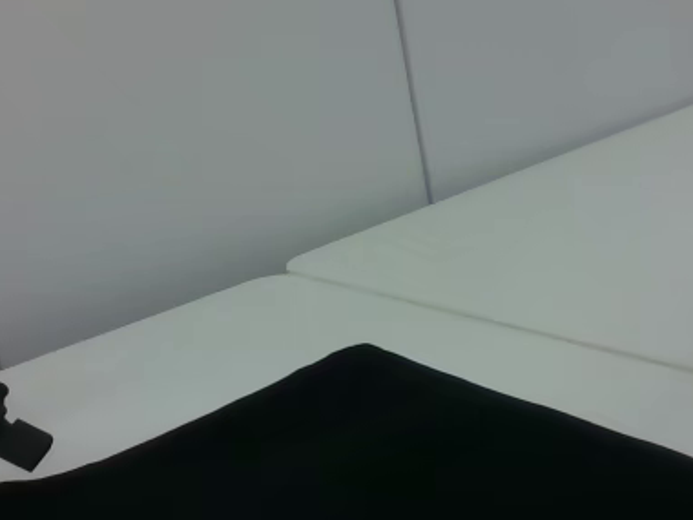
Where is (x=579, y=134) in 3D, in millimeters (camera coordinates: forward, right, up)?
(1083, 227, 123)

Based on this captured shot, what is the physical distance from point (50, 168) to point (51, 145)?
0.018m

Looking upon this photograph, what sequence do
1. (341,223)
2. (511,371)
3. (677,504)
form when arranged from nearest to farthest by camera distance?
(677,504) < (511,371) < (341,223)

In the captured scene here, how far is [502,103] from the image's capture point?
1028 mm

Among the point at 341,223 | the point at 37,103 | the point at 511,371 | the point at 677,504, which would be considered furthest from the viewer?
the point at 341,223

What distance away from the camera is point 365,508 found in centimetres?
46.6

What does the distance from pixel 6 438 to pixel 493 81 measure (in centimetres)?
64.6

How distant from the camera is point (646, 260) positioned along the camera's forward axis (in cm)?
71.5

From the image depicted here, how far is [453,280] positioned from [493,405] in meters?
0.218

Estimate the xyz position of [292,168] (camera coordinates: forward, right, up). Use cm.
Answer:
(92.4, -4.5, 7.7)

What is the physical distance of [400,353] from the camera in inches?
25.20

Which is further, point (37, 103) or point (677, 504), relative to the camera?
point (37, 103)

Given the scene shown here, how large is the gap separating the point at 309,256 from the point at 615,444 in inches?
17.29

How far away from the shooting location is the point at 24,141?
2.640 feet

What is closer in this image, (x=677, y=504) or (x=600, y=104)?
(x=677, y=504)

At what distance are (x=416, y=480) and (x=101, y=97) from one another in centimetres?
46.2

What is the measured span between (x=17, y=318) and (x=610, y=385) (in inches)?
18.44

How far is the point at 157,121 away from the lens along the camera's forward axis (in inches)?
33.65

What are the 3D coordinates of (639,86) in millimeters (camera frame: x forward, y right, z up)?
(1115, 293, 173)

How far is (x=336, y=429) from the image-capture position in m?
0.546

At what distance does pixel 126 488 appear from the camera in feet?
1.712

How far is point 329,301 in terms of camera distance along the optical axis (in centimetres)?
76.0

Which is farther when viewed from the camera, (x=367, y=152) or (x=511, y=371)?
(x=367, y=152)
